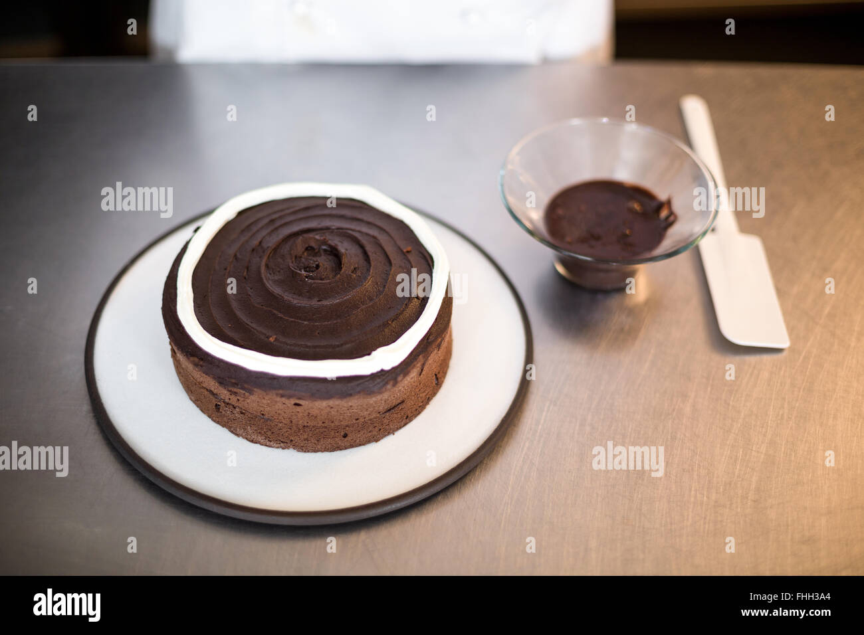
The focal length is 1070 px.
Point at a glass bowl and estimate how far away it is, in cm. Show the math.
Position in the image: (607, 163)
Edge pixels: (500, 173), (718, 202)
Size in the image = √((718 − 500)² + (202 − 173)²) = 220 px
Actual size ≈ 16.5 cm
Depth = focal length × actual size ÷ size in the image = 1070 × 16.5 ÷ 220 = 80.2 cm
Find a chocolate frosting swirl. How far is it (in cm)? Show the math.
Position in the image: (310, 279)
Edge pixels: (192, 286), (431, 272)
Size in the image = √((431 − 192)² + (286 − 272)²) = 239 px
Actual size ≈ 15.0 cm
Depth = focal length × actual size ÷ size in the image = 1070 × 15.0 ÷ 239 = 67.2 cm
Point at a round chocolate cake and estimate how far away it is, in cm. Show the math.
Position in the image: (310, 315)
Edge pixels: (163, 315), (450, 313)
Size in the image = √((450 − 163)² + (315 − 313)²) = 287 px
Actual size ≈ 17.8 cm
Depth = focal length × actual size ÷ size in the image = 1070 × 17.8 ÷ 287 = 66.4 cm
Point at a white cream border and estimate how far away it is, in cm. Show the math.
Position in the image: (294, 364)
Edge pixels: (177, 287), (446, 281)
Size in the image = √((446 − 177)² + (287 − 281)²) = 269 px
Actual size ≈ 16.6 cm
Depth = focal length × actual size ÷ size in the image = 1070 × 16.6 ÷ 269 = 66.0 cm
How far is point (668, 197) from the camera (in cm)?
78.8
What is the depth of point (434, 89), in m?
0.935
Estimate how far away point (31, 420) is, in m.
0.696
